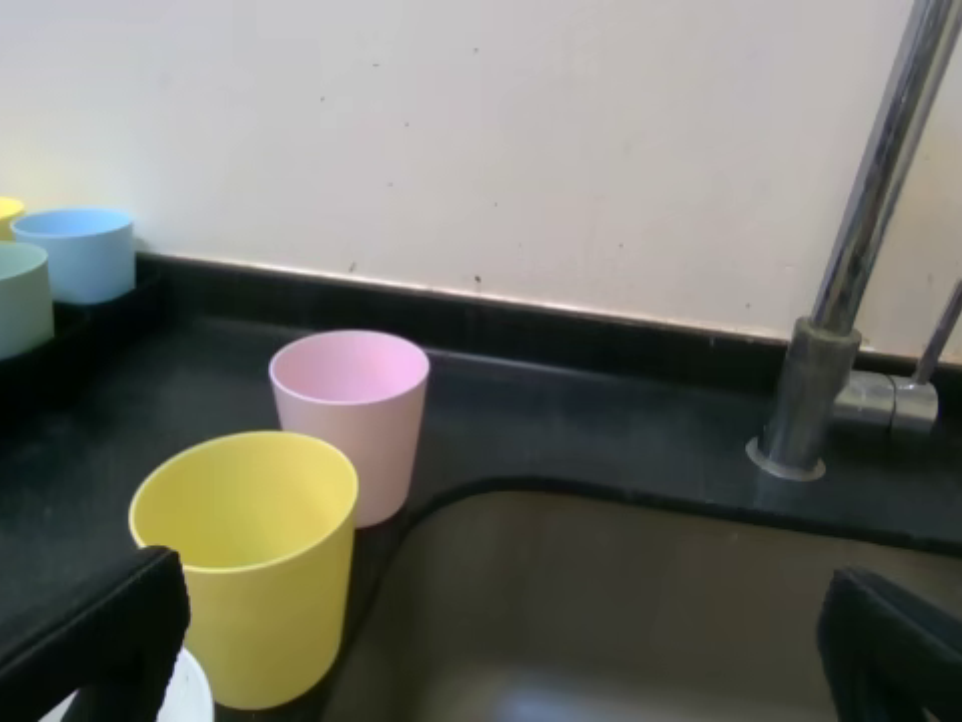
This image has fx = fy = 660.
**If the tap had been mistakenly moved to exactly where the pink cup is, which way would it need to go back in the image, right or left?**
right

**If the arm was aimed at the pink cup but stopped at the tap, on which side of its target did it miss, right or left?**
right

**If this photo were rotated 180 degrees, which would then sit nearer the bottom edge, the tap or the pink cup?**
the tap

